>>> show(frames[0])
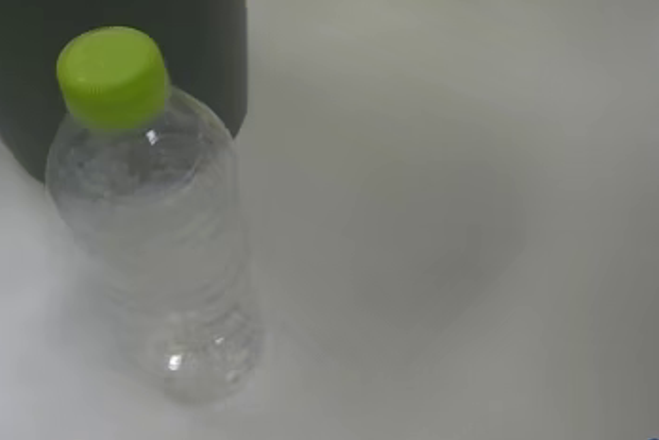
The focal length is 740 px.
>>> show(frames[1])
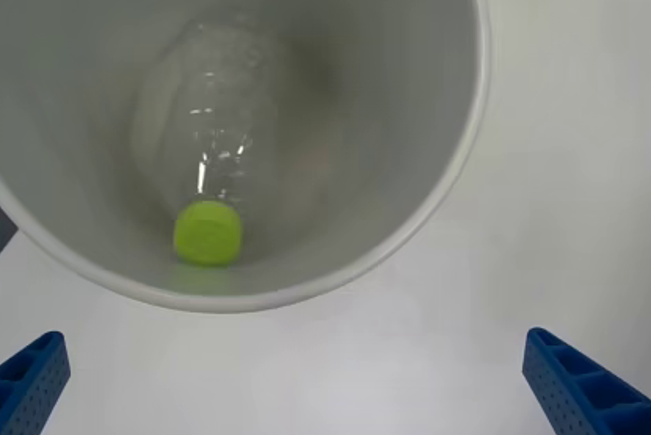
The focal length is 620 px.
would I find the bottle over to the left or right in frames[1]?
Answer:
left
